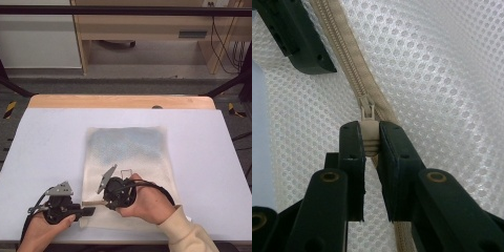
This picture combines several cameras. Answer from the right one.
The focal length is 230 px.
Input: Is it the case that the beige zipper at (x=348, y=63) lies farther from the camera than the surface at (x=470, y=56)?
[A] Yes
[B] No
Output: [B] No
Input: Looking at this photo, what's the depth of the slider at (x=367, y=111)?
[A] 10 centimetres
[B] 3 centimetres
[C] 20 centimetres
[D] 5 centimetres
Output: [A] 10 centimetres
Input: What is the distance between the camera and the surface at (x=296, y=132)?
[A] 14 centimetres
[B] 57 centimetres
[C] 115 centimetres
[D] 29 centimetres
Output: [A] 14 centimetres
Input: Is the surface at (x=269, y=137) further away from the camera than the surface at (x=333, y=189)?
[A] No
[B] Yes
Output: [B] Yes
